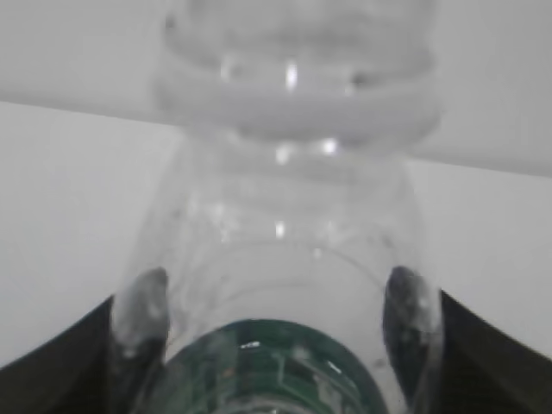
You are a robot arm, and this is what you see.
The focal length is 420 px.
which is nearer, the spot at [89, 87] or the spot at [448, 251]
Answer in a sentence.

Between the spot at [89, 87] and the spot at [448, 251], the lens is nearest to the spot at [448, 251].

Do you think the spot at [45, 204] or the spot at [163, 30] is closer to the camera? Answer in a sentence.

Looking at the spot at [45, 204] and the spot at [163, 30], what sits nearer the lens is the spot at [45, 204].

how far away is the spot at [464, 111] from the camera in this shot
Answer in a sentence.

The z-distance from the camera to the spot at [464, 111] is 14.0 in.

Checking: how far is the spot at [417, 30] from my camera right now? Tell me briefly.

The camera depth at the spot at [417, 30] is 12.8 in.

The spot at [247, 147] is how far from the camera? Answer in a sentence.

By my estimate, the spot at [247, 147] is 14.2 in from the camera.

